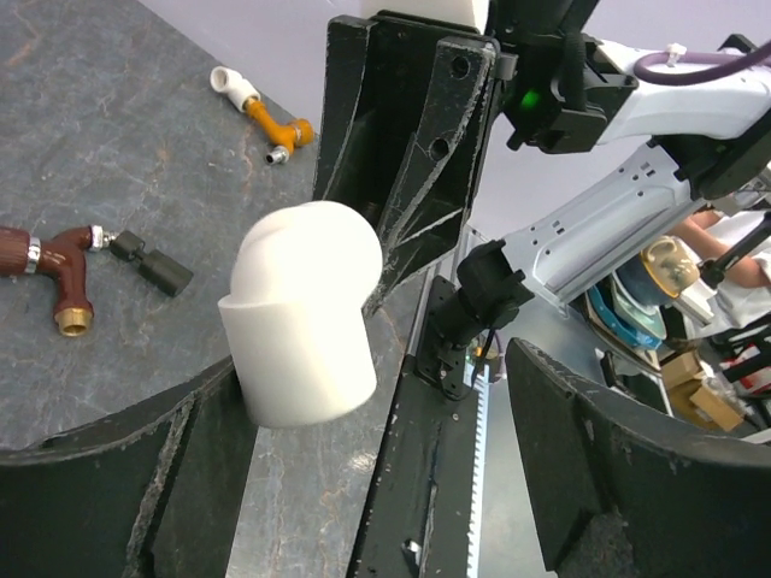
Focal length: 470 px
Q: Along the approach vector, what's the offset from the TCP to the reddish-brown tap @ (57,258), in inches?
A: 7.1 in
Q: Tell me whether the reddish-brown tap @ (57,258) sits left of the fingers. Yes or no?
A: Yes
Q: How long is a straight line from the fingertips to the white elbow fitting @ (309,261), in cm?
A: 5.3 cm
